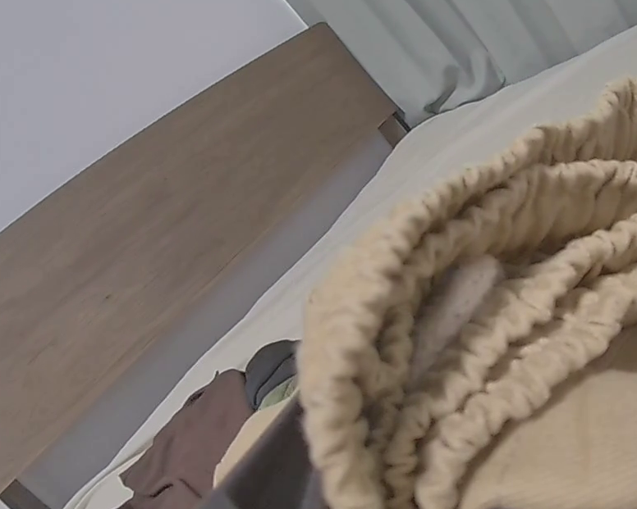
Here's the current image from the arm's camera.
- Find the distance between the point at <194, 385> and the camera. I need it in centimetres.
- 83.0 cm.
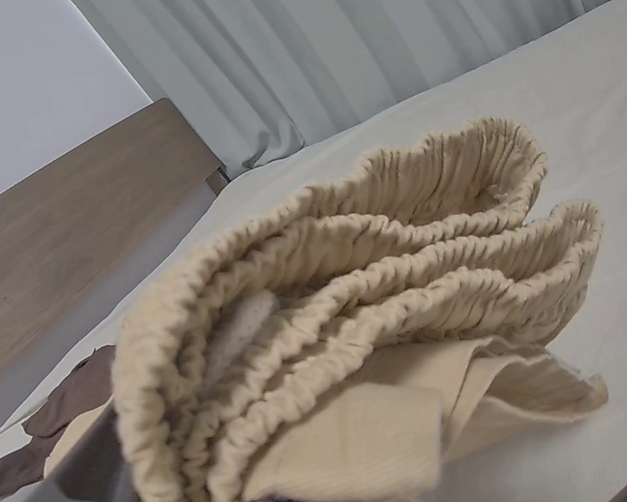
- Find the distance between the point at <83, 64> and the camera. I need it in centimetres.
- 101.9 cm.
